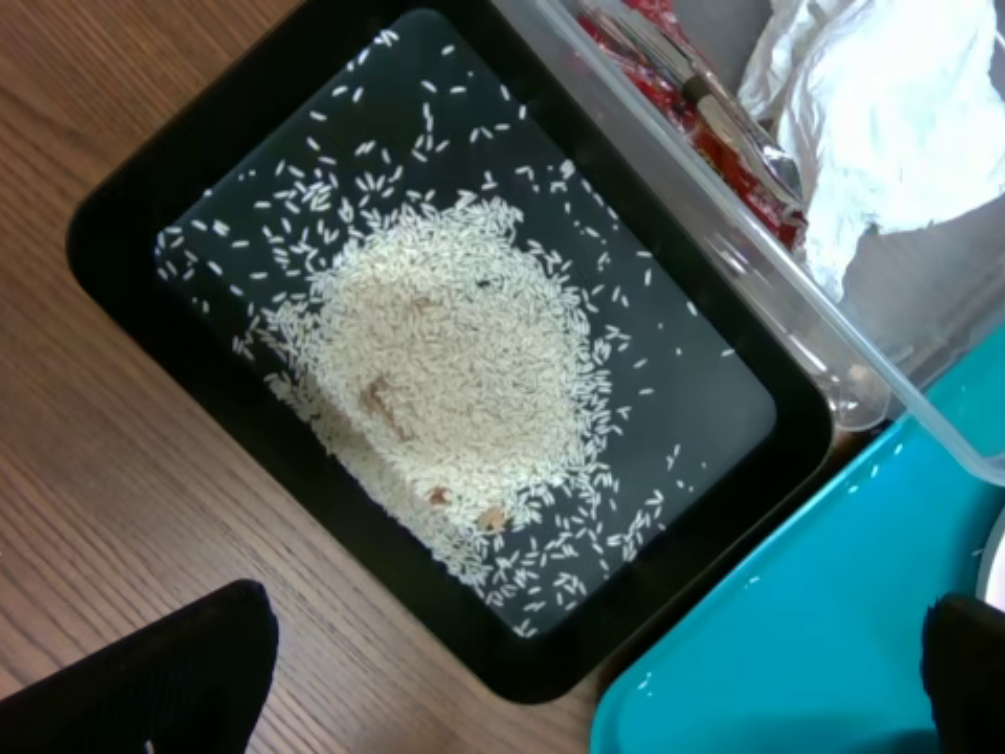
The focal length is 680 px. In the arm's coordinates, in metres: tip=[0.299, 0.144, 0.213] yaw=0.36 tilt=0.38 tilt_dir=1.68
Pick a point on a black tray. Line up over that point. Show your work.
Black tray: at (151, 197)
Going straight down, the gripper lands at: (553, 411)
Gap right in the picture ≈ -0.166 m
Gap up in the picture ≈ 0.089 m
Picture right, in the arm's axes = (cos(yaw), sin(yaw)) = (cos(0.36), sin(0.36)) = (0.936, 0.352)
Picture up, in the arm's axes = (-sin(yaw), cos(yaw)) = (-0.352, 0.936)
Move = gap right × picture right + gap up × picture up = -0.166 × (0.936, 0.352) + 0.089 × (-0.352, 0.936) = (-0.187, 0.025) m
Goal = tip + move = (0.299, 0.144) + (-0.187, 0.025) = (0.112, 0.169) m
Distance to move = √((-0.187)² + 0.025²) = 0.189 m
Lined up before the move (within 0.02 m)? 0.189 ≥ 0.02, so no
